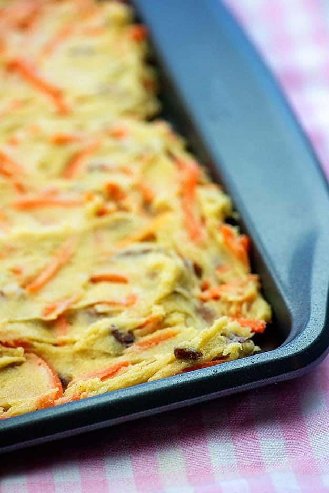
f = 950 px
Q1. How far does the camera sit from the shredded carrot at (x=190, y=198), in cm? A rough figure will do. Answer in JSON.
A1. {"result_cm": 30}

